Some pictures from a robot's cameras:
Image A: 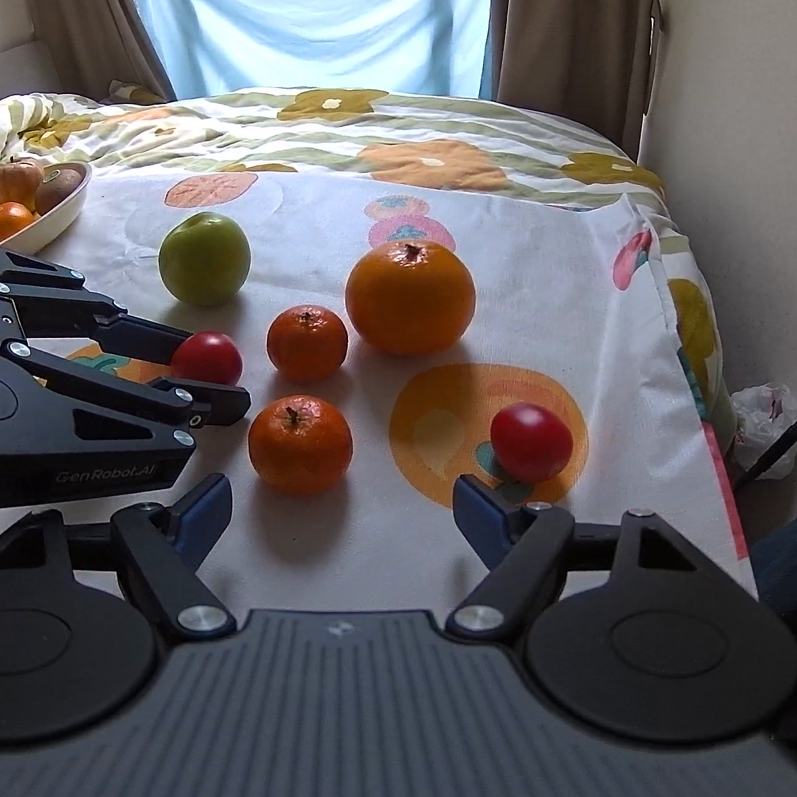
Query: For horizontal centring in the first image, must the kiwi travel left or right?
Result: right
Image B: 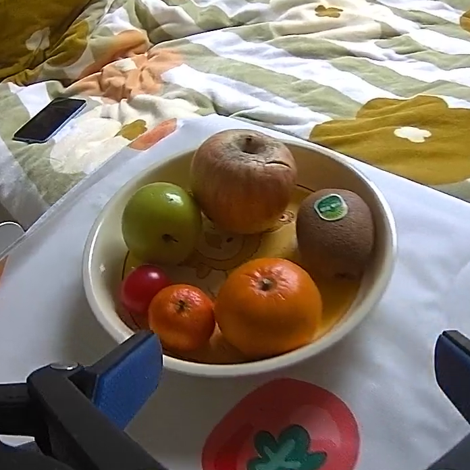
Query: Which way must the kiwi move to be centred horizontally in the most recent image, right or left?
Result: left
